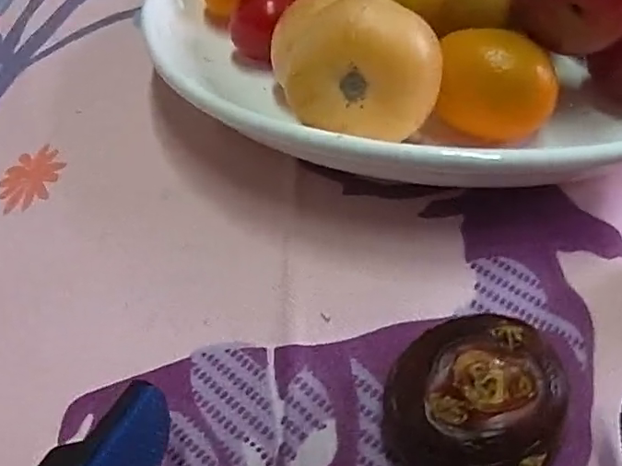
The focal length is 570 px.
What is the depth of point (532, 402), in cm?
10.8
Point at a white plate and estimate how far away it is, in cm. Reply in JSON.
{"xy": [182, 25], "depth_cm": 20.5}
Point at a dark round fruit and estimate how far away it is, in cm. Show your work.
Location: (480, 390)
Opposite edges: (384, 397), (565, 414)
Apparent size = √((565 - 384)² + (414 - 397)²) = 182 px
Actual size ≈ 3.8 cm
Distance = focal length · actual size / apparent size = 570 · 3.8 / 182 = 11.9 cm
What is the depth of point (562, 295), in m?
0.151
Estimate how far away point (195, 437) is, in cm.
12.7
